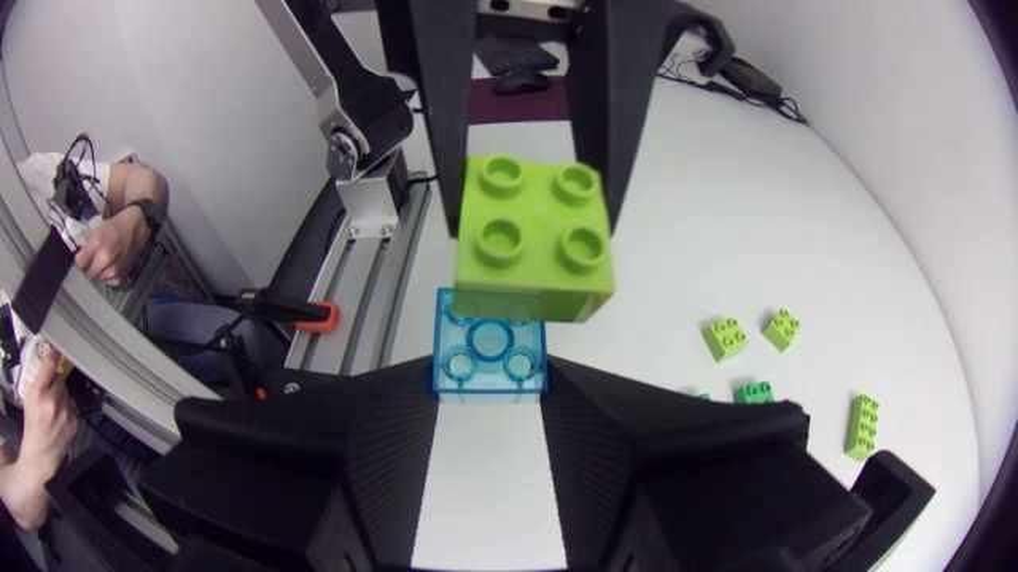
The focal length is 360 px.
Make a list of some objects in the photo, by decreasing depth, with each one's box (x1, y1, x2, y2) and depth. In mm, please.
1. black keyboard: [474, 37, 560, 76]; 839 mm
2. black power adapter: [721, 57, 783, 100]; 688 mm
3. black computer mouse: [492, 68, 552, 95]; 659 mm

